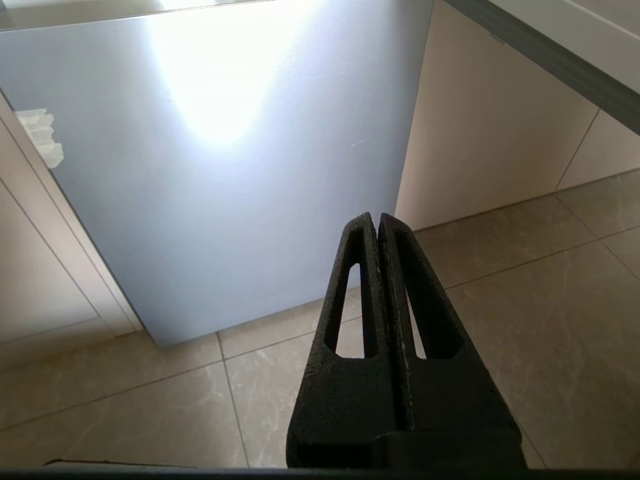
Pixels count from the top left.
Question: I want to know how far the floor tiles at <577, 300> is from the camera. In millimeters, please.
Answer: About 1191 mm from the camera.

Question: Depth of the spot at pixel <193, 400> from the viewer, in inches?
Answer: Close to 39.3 in.

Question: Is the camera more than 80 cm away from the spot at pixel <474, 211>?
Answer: yes

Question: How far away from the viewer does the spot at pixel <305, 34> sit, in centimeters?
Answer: Somewhere near 63.9 cm.

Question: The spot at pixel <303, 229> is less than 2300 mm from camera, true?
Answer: yes

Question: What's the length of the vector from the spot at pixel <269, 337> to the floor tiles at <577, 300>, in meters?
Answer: That's roughly 0.876 m.

